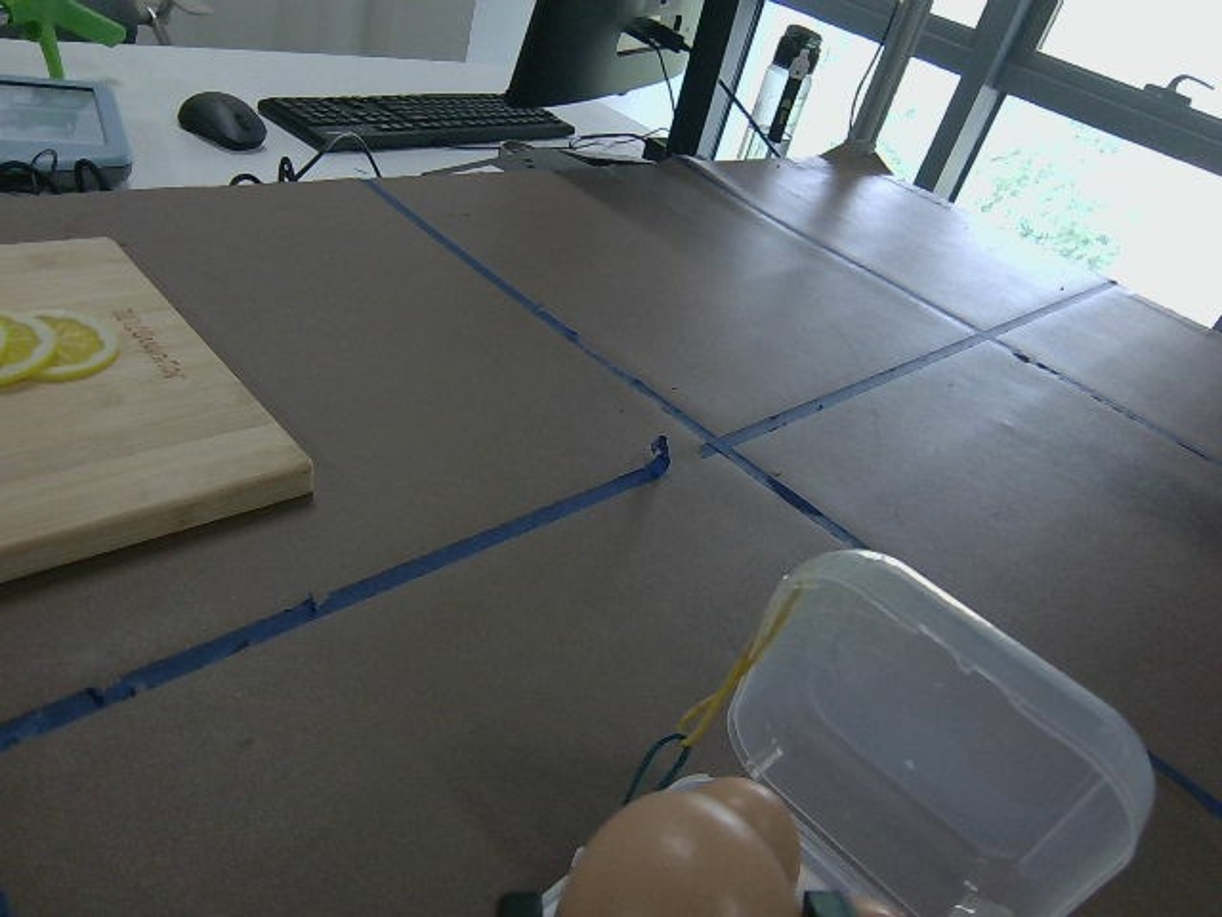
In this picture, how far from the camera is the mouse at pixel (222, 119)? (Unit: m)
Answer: About 0.961 metres from the camera.
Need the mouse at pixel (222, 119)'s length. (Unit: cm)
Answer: I make the mouse at pixel (222, 119) about 9.6 centimetres.
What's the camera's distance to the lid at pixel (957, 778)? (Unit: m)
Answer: Around 0.243 metres.
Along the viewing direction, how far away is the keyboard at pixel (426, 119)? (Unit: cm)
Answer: 117.1 centimetres.
